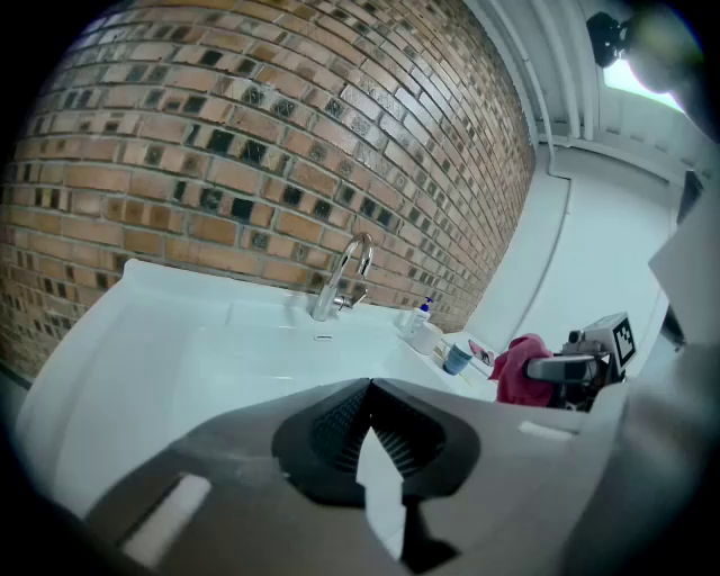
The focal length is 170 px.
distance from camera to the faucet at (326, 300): 0.441 m.
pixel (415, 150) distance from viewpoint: 0.426 m.
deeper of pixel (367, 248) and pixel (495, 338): Pixel (495, 338).
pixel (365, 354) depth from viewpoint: 0.500 m.
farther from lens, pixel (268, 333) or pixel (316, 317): Pixel (316, 317).
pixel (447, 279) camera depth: 0.842 m.
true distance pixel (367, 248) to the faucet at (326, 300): 0.199 m.
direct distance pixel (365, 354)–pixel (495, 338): 1.218 m.
